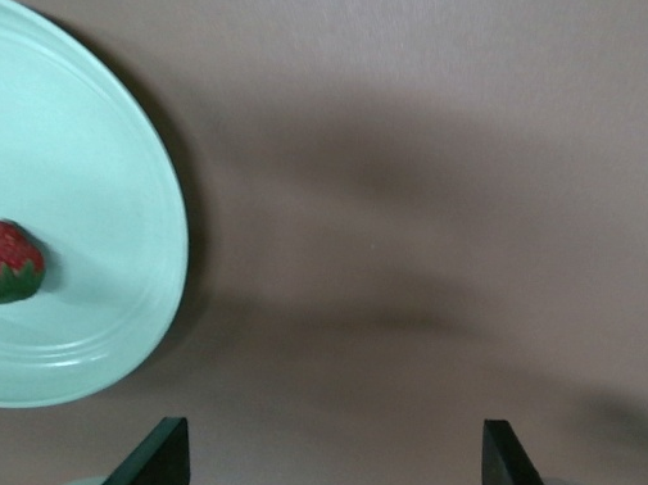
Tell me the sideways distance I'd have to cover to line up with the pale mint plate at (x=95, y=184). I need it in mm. 118 mm left.
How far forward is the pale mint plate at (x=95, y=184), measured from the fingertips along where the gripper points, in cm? 7.5 cm.
